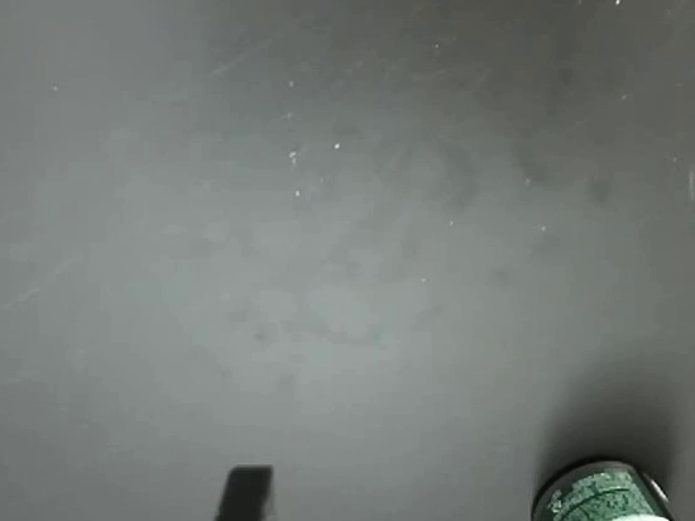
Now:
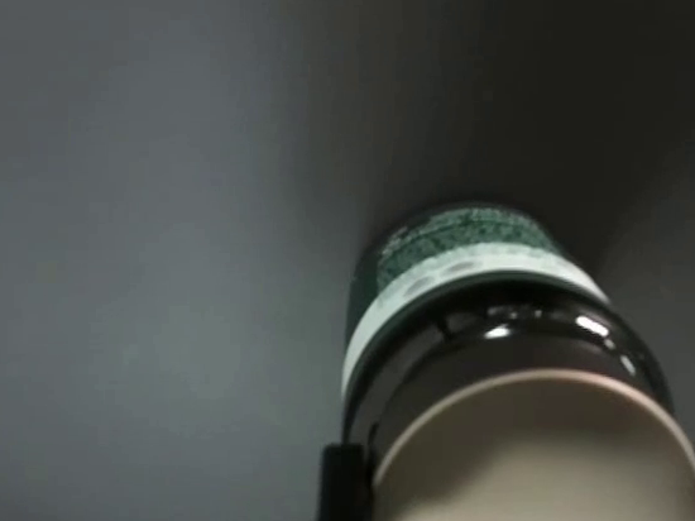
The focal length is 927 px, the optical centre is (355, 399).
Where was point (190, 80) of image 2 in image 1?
[433, 440]
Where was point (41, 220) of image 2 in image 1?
[359, 520]
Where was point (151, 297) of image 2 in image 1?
out of view
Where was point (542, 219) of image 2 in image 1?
[631, 466]
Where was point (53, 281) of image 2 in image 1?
out of view
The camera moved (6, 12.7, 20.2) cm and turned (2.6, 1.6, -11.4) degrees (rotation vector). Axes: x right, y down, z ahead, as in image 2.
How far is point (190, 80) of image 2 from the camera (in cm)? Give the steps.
Match in image 1: (433, 440)
Lens distortion: small
With the camera's turn undone = (433, 440) rotated by (-2.6, -1.6, 11.4) degrees = (394, 494)
Shift in y = 494 - 80 = 414 px
Pixels from centre = 494 - 399 = 95 px
Depth = (focal length * move down - pixels from centre * move ahead) / shift = (927 * 12.7 - 95 * 20.2) / 414 = (11772.9 - 1919) / 414 = 9853.9 / 414 = 23.8 cm
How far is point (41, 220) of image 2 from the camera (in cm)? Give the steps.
Match in image 1: (359, 520)
Lens distortion: small
With the camera's turn undone = (359, 520) rotated by (-2.6, -1.6, 11.4) degrees = (305, 559)
Shift in y = 559 - 220 = 339 px
Pixels from centre = 559 - 399 = 160 px
Depth = (focal length * move down - pixels from centre * move ahead) / shift = (927 * 12.7 - 160 * 20.2) / 339 = (11772.9 - 3232) / 339 = 8540.9 / 339 = 25.2 cm
